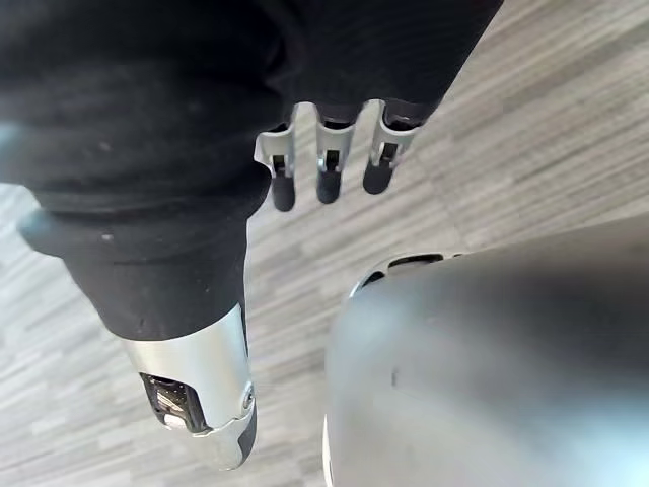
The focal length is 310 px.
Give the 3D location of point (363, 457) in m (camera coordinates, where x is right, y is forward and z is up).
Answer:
(0.019, 0.123, -0.082)

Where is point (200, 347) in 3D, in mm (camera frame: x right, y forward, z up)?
(-26, 68, -21)

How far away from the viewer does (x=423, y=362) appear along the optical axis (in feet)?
0.393

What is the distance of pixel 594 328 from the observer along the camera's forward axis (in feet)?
0.286

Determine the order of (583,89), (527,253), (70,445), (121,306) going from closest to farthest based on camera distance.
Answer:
(121,306)
(527,253)
(583,89)
(70,445)

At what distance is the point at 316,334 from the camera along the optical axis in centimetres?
59.7

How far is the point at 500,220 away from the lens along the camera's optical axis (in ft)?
1.695

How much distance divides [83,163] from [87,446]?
104.5cm

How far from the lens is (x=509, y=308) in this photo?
0.357 feet

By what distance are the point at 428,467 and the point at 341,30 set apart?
0.124 meters

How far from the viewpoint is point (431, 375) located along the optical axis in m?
0.114

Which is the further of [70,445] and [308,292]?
[70,445]

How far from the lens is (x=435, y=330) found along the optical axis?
0.408 ft

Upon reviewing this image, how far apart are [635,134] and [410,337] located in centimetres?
61.5

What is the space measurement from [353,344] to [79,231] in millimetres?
140

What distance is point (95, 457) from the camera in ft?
2.491

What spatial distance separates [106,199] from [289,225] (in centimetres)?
61.9

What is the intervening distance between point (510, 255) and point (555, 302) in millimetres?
42

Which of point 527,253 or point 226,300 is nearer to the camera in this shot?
point 226,300

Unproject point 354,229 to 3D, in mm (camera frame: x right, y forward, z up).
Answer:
(78, 609, 49)

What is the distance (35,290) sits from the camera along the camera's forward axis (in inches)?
37.65

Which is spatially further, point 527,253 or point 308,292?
point 308,292

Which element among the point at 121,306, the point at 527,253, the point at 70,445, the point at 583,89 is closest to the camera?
the point at 121,306
